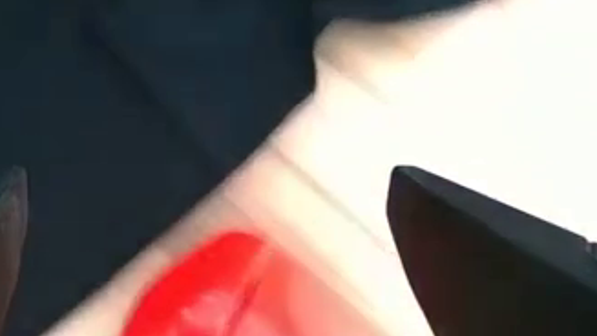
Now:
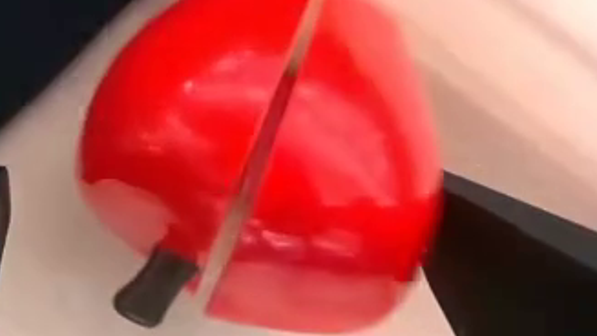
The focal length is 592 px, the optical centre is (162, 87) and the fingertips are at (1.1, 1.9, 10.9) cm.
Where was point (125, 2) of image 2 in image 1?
[149, 240]
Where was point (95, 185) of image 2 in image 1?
out of view
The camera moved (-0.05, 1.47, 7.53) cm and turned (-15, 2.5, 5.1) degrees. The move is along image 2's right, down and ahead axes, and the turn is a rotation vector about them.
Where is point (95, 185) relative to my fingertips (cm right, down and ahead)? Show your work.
Match in image 1: out of view, so can't triangulate
Depth ≈ 9.4 cm
Right of the camera = (x − centre x) × depth ÷ focal length = (95 − 162) × 9.4 ÷ 592 = -1.1 cm
Down from the camera = (y − centre y) × depth ÷ focal length = (185 − 87) × 9.4 ÷ 592 = 1.6 cm
From the fingertips = (right, down, depth) − fingertips = (-1.1, 1.6, 9.4) − (1.1, 1.9, 10.9) = (-2.2, -0.3, -1.5) cm
Is that point where the fingertips would close? maybe
